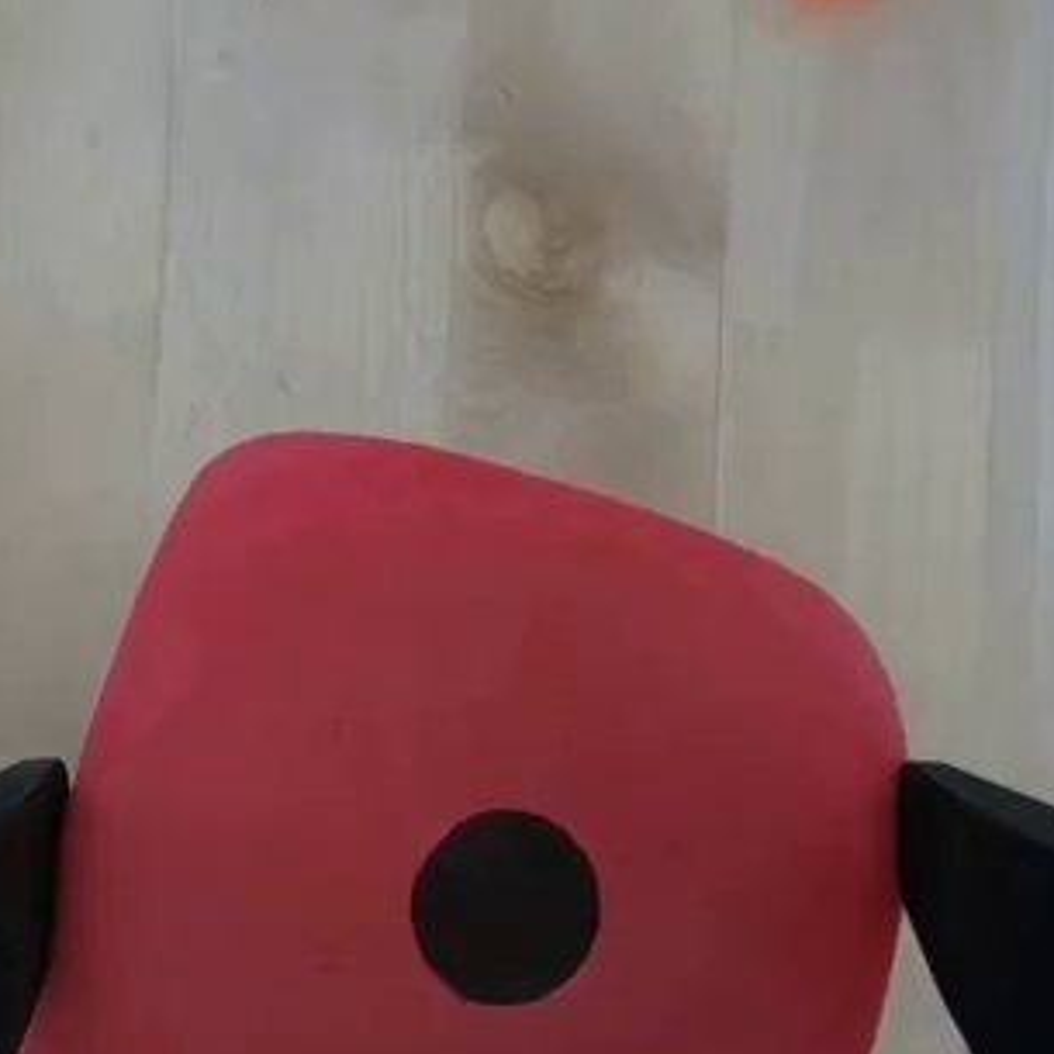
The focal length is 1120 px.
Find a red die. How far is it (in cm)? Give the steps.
Location: (468, 865)
Endpoints: (79, 796), (891, 942)
Size in pixels = sqrt((891 - 79)^2 + (942 - 796)^2) = 825 px
Physical size ≈ 7.6 cm
Distance = focal length * physical size / size in pixels = 1120 * 7.6 / 825 = 10.3 cm
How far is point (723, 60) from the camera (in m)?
0.174
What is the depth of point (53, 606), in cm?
16.2
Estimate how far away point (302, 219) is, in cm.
16.7
